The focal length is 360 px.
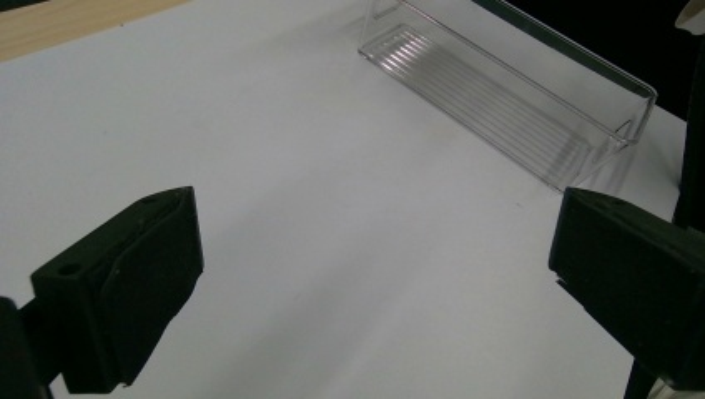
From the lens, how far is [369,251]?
25.5 cm

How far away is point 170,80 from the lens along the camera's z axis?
30.6 centimetres

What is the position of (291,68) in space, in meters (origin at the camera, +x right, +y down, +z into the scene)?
(-0.057, -0.125, 0.346)

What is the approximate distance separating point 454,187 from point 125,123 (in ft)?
0.872

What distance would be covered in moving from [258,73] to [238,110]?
52 millimetres

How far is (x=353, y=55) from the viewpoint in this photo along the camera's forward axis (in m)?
0.376

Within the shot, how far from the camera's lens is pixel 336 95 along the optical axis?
1.109 ft

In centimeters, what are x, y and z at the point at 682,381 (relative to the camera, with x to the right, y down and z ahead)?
(5.6, 3.1, 6.1)

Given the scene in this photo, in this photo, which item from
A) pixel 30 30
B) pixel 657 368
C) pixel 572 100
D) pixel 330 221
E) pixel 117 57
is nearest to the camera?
pixel 657 368

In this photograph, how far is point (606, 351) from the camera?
24.9 centimetres

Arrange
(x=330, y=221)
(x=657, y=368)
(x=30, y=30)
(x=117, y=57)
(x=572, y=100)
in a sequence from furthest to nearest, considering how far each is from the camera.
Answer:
1. (x=572, y=100)
2. (x=30, y=30)
3. (x=117, y=57)
4. (x=330, y=221)
5. (x=657, y=368)

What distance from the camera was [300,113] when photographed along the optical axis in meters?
0.315

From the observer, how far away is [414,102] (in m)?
0.356

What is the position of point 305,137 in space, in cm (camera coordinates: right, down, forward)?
(-3.8, -5.2, 30.2)

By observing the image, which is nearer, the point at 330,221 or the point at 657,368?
the point at 657,368

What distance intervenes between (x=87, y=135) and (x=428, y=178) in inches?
10.32

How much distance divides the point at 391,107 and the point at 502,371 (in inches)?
9.35

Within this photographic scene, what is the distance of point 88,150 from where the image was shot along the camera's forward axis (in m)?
0.253

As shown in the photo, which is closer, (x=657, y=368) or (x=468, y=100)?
(x=657, y=368)

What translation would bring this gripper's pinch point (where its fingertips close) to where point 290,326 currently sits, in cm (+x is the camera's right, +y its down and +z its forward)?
(-4.7, 7.0, 10.3)

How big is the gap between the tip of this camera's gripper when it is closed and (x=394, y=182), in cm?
18.5

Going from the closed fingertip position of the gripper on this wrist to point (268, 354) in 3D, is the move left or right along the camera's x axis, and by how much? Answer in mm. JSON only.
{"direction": "left", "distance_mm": 58}

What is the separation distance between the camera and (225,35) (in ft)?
1.159

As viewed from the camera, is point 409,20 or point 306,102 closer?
point 306,102

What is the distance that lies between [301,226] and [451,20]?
0.356 metres

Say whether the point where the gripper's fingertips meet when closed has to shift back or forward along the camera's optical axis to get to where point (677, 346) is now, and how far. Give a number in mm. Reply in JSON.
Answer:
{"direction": "back", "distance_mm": 51}

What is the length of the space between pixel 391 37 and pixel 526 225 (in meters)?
0.252
